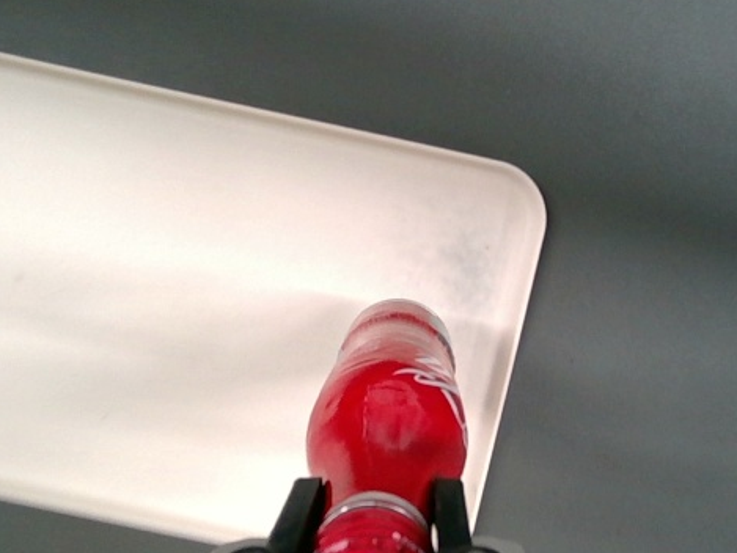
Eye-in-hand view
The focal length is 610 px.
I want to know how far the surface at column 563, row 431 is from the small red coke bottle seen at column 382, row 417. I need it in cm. 25.7cm
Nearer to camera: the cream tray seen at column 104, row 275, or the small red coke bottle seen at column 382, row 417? The small red coke bottle
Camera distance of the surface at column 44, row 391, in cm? 39.1cm
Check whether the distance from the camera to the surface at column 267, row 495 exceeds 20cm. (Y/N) Y
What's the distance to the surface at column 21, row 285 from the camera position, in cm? 38.7cm
